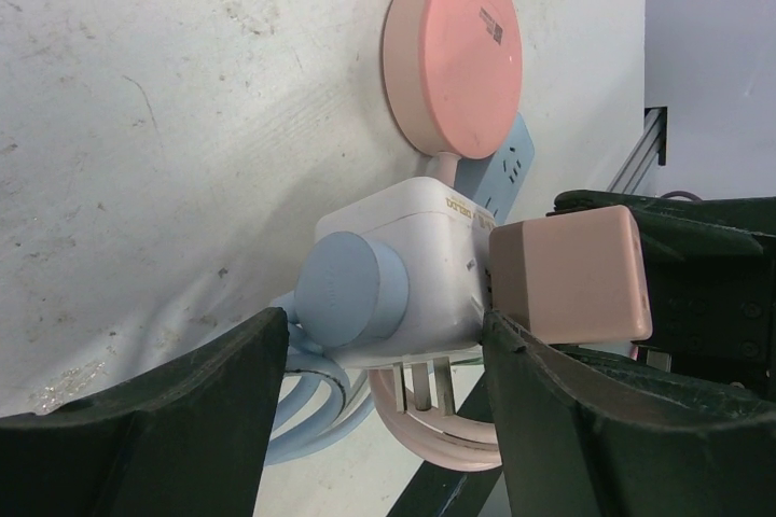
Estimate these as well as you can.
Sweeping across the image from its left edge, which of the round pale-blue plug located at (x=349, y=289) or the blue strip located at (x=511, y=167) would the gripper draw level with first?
the round pale-blue plug
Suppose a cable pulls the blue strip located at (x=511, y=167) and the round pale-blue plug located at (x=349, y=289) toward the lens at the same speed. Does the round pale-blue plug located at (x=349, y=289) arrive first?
yes
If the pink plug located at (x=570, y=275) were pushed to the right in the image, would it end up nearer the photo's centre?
no
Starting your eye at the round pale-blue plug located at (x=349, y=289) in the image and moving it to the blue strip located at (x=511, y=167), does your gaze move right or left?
right
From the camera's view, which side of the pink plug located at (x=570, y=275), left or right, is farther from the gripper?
right
